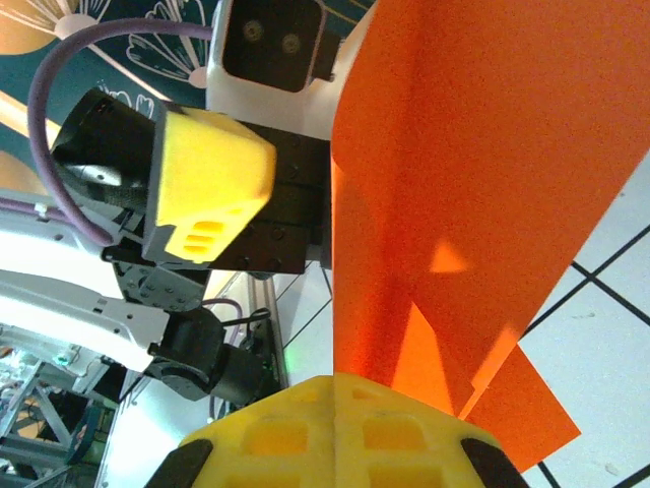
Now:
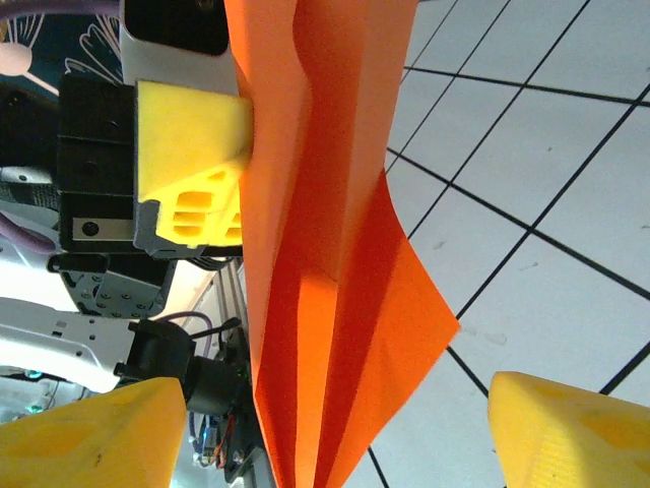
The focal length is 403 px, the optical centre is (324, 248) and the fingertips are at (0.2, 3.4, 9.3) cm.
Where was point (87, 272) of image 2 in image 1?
[136, 265]
